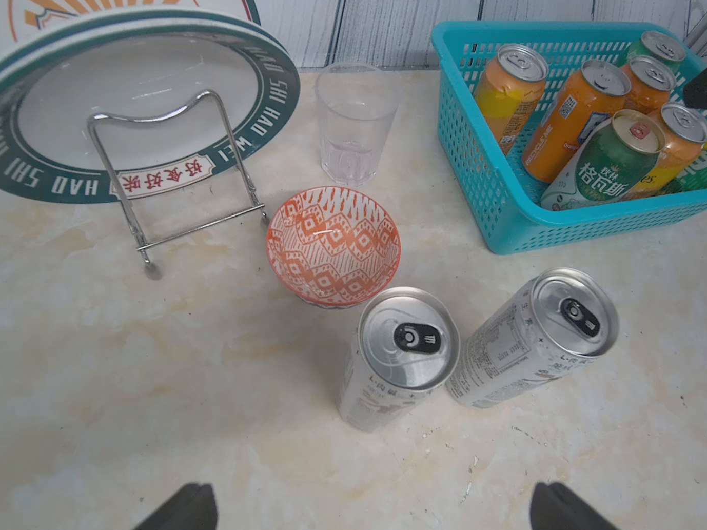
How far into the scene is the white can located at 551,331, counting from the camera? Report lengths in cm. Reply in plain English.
In camera coordinates, the white can located at 551,331 has a depth of 19.1cm.
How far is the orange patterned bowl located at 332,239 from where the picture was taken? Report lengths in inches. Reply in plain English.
From where the picture was taken, the orange patterned bowl located at 332,239 is about 13.6in away.
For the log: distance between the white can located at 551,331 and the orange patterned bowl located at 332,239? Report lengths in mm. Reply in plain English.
The distance separating the white can located at 551,331 and the orange patterned bowl located at 332,239 is roughly 217mm.
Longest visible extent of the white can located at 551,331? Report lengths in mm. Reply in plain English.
The true length of the white can located at 551,331, not its pixel size, is 142mm.
